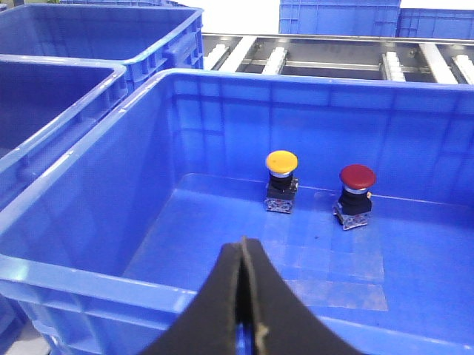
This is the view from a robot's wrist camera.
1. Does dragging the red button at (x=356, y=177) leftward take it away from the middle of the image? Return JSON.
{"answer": "no"}
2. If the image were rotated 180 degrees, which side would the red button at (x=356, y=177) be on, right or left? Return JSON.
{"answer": "left"}
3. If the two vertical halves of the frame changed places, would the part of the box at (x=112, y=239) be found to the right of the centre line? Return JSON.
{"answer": "yes"}
